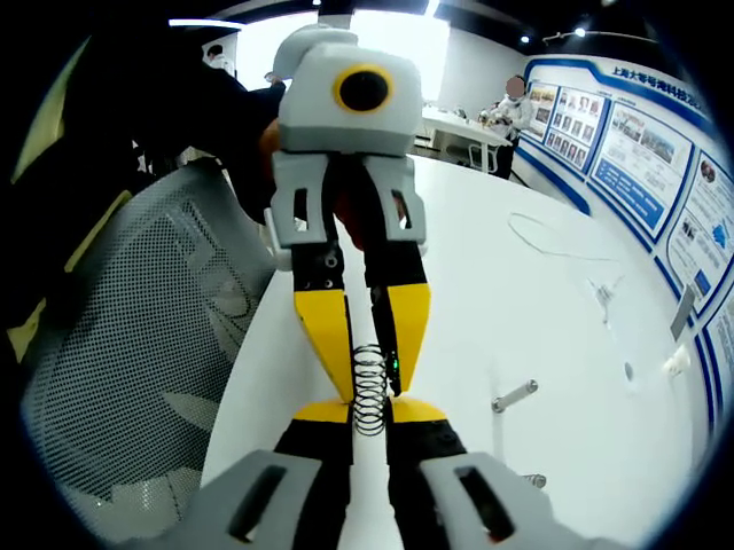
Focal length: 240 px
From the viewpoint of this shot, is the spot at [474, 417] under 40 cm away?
yes
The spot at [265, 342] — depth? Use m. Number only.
0.218
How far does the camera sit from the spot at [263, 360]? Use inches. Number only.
8.1
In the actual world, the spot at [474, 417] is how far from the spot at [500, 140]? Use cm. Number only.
218.1
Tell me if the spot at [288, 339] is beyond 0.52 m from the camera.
no
